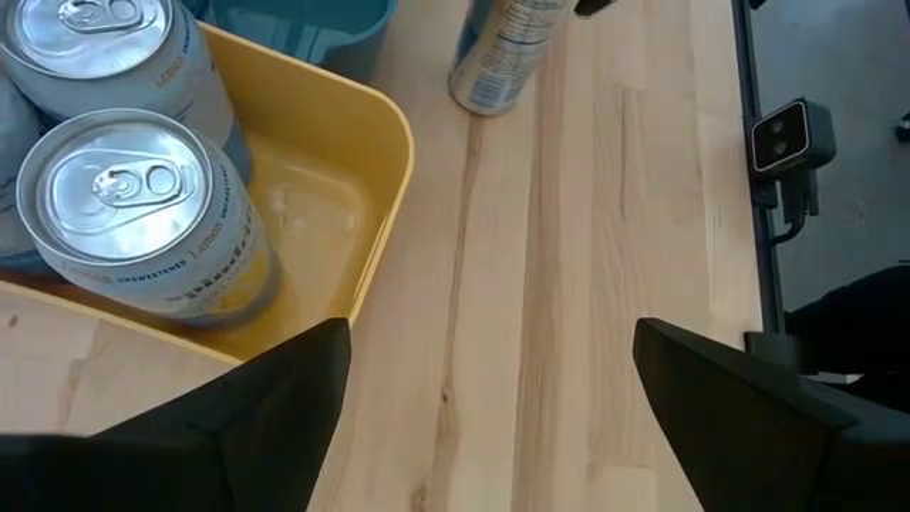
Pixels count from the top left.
### The gripper must shift which way to line up with the silver soda can at pixel column 20, row 258, left or right?
Options: left | right
left

### Shift needed to aim at the silver-topped soda can at pixel column 137, row 211, excluding any forward motion?
Options: left: 0.113 metres, up: 0.020 metres | right: 0.113 metres, up: 0.020 metres | left: 0.113 metres, down: 0.020 metres | right: 0.113 metres, down: 0.020 metres
left: 0.113 metres, up: 0.020 metres

### find the forward offset of the yellow tray at pixel column 327, row 130 from the fingertips along the gripper's pointing direction
Options: 0.766 metres | 0.166 metres | 0.077 metres | 0.357 metres
0.166 metres

### If the end effector wanted to touch the silver-and-blue soda can at pixel column 506, row 30, how should it shift along each of its own axes?
Options: right: 0.017 metres, up: 0.090 metres, forward: 0.196 metres | right: 0.017 metres, down: 0.090 metres, forward: 0.196 metres
right: 0.017 metres, up: 0.090 metres, forward: 0.196 metres

### Identify whether the yellow tray at pixel column 327, row 130 is left or right of the gripper in the image.
Options: left | right
left

### How much more forward travel do the fingers need to be level with the silver-topped soda can at pixel column 137, row 211?
Options: 0.228 metres | 0.078 metres | 0.045 metres | 0.133 metres
0.045 metres

